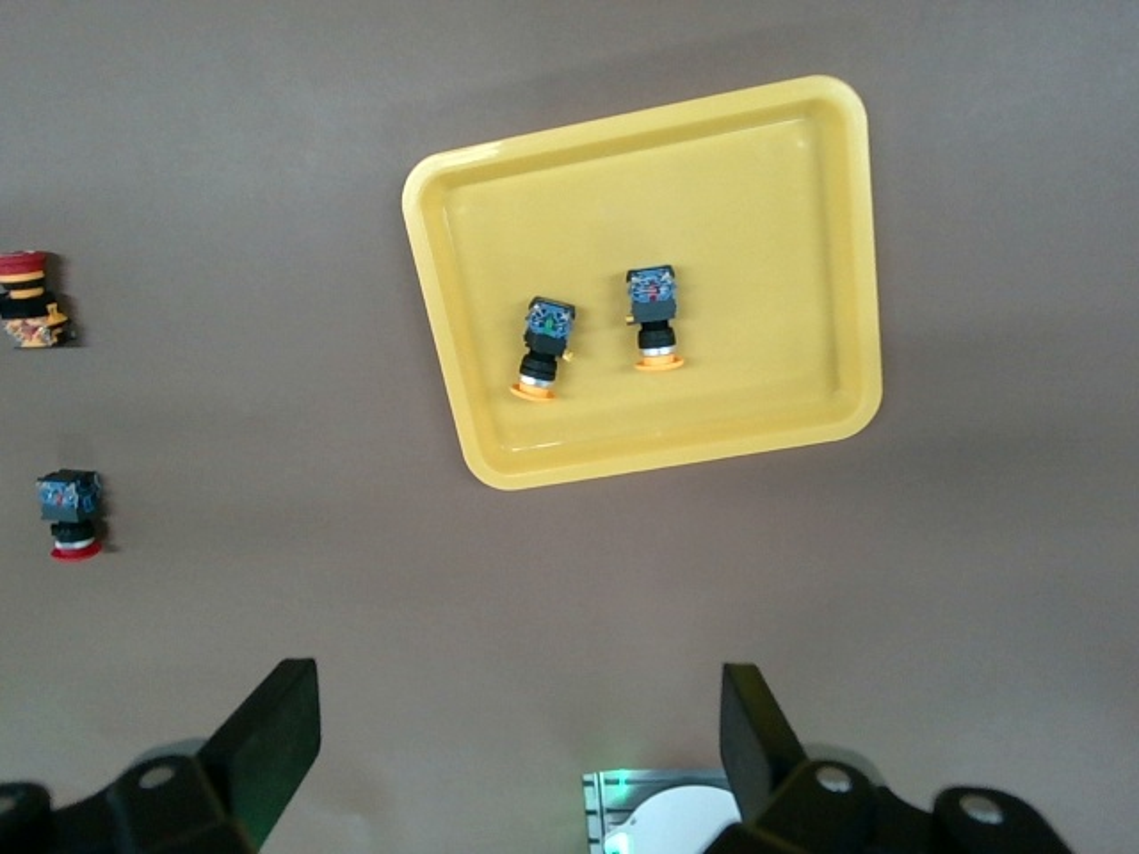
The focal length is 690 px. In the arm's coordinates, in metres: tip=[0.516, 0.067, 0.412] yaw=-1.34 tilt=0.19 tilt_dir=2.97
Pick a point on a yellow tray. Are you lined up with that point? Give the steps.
Yellow tray: pixel (737, 187)
Spot straight below the gripper: (592, 358)
Gap right in the image ~ 0.110 m
Gap up in the image ~ 0.130 m
Image right, in the arm's axes = (cos(yaw), sin(yaw)) = (cos(-1.34), sin(-1.34)) = (0.229, -0.973)
Image up, in the arm's axes = (-sin(yaw), cos(yaw)) = (0.973, 0.229)
Move = gap right * image right + gap up * image up = 0.110 * (0.229, -0.973) + 0.130 * (0.973, 0.229) = (0.152, -0.077) m
Target = tip + move = (0.516, 0.067) + (0.152, -0.077) = (0.668, -0.010) m
Length of the move = sqrt(0.152**2 + (-0.077)**2) = 0.170 m
Lined up (within 0.02 m)? 0.170 >= 0.02, so no
